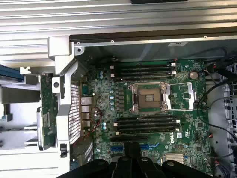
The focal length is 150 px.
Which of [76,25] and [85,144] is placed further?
[76,25]

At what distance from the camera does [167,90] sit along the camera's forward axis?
349 millimetres

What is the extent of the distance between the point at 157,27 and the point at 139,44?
0.695 ft

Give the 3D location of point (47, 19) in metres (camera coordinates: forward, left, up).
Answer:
(0.393, 0.192, 0.193)

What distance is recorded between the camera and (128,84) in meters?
0.360

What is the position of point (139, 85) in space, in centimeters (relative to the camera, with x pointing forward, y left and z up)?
(36.0, -5.1, 1.3)

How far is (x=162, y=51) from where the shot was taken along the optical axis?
0.285 metres

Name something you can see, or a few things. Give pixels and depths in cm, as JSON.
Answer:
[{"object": "motherboard", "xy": [148, 96], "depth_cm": 35.7}, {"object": "gpu", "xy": [47, 111], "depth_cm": 31.2}]

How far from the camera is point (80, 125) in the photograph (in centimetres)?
32.4

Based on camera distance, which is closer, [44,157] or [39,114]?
[39,114]

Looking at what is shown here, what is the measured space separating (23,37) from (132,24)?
0.974 feet

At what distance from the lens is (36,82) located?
14.86 inches

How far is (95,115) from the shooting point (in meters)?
0.350

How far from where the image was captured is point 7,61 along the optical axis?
1.274ft

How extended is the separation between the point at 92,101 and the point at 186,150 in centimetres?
25.7

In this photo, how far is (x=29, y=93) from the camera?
32.5 centimetres

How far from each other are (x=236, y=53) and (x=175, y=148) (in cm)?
26.1

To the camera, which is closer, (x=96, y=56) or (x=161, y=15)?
(x=96, y=56)
